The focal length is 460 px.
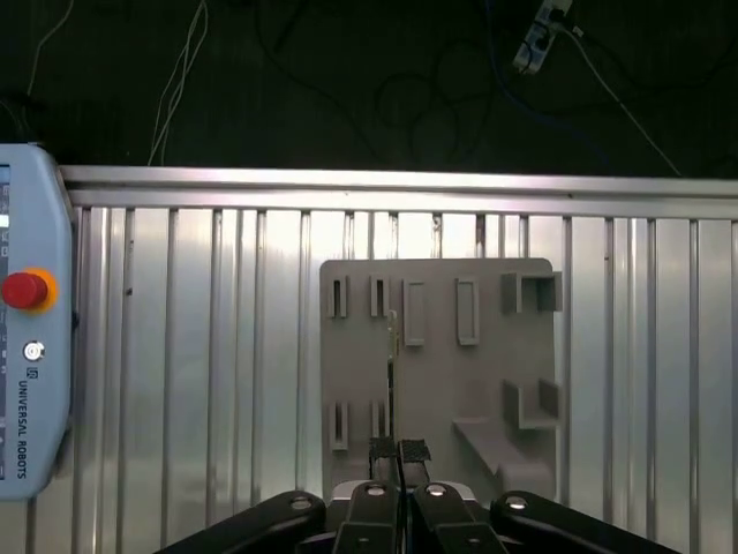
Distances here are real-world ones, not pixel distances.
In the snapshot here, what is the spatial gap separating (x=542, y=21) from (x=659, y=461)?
1229 mm

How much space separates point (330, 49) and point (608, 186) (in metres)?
1.047

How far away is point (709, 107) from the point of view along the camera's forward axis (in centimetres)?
124.8

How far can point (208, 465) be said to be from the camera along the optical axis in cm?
40.6

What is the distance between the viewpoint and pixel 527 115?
4.069 ft

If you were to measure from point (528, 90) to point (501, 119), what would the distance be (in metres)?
0.113

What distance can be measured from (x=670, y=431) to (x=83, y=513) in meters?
0.534

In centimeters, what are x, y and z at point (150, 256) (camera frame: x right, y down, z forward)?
(-19.5, -2.4, 41.0)

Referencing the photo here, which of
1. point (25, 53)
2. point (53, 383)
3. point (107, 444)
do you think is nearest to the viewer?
point (53, 383)

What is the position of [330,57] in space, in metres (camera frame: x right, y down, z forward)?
(-0.100, -0.620, 1.243)

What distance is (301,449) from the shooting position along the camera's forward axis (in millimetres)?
407

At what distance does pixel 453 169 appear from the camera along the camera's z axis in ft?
4.038

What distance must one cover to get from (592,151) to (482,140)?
0.304 m

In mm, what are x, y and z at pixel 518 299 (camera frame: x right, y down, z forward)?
(121, 13, 367)

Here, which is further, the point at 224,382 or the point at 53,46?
the point at 53,46

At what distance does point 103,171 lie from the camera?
0.410 meters

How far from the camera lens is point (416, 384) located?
1.320 ft

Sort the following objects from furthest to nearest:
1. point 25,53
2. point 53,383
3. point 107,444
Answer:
point 25,53, point 107,444, point 53,383

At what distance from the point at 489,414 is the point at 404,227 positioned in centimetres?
18.2

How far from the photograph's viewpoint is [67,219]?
384mm

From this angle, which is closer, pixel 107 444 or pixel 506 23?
pixel 107 444

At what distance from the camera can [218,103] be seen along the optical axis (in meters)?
1.235

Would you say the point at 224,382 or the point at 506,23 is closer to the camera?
the point at 224,382
